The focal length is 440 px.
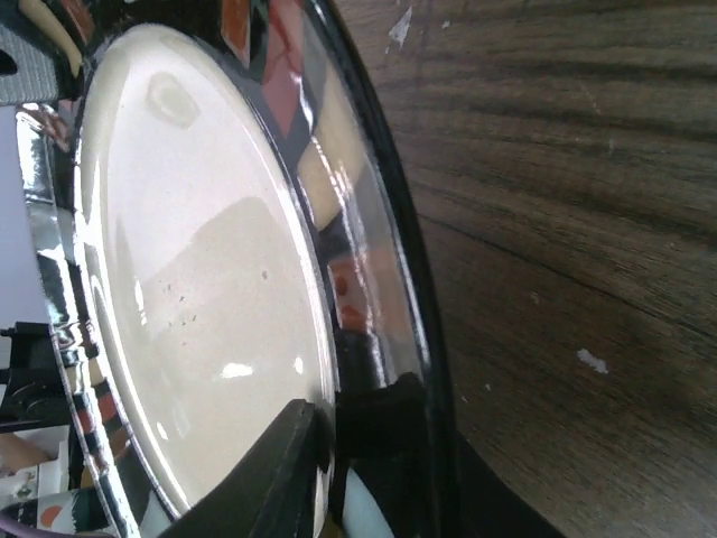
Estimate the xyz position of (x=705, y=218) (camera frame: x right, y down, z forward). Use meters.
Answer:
(0.086, -0.013, 0.107)

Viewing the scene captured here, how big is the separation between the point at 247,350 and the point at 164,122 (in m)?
0.07

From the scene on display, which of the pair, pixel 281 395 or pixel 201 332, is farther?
pixel 201 332

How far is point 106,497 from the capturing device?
0.19 m

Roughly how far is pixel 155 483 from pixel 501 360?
0.465ft

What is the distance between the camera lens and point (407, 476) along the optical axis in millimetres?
63

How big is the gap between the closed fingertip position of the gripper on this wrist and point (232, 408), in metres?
0.06

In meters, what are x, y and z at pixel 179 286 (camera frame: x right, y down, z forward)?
(-0.062, 0.006, 0.154)

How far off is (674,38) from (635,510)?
12.6 centimetres

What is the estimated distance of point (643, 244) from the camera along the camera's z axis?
0.12 meters

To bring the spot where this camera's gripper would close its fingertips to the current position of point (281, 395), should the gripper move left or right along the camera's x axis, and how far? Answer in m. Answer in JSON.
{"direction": "left", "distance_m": 0.021}

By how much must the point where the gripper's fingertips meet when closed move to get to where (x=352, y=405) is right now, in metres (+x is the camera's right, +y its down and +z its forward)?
(-0.002, -0.013, -0.026)

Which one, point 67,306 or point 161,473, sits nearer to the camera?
point 161,473

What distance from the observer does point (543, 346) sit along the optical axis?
0.461ft

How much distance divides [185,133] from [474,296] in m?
0.11

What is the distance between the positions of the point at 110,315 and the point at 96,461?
6.5 cm

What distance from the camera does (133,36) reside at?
12.0 centimetres

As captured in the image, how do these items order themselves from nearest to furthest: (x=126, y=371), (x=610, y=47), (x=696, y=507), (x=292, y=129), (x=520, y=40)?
(x=292, y=129) < (x=696, y=507) < (x=610, y=47) < (x=520, y=40) < (x=126, y=371)

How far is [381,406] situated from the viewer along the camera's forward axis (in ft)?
0.21

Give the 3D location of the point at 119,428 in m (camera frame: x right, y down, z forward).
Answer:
(-0.104, 0.070, 0.189)

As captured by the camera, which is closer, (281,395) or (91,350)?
(281,395)

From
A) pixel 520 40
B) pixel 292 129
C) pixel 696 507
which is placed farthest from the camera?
pixel 520 40

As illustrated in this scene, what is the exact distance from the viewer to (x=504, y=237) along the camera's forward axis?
0.15 m

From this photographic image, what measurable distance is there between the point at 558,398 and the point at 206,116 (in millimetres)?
132

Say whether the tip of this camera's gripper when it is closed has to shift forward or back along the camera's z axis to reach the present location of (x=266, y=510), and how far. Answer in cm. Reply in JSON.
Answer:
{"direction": "back", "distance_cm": 4.1}

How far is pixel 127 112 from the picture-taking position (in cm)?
14.7

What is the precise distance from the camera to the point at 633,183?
0.12 m
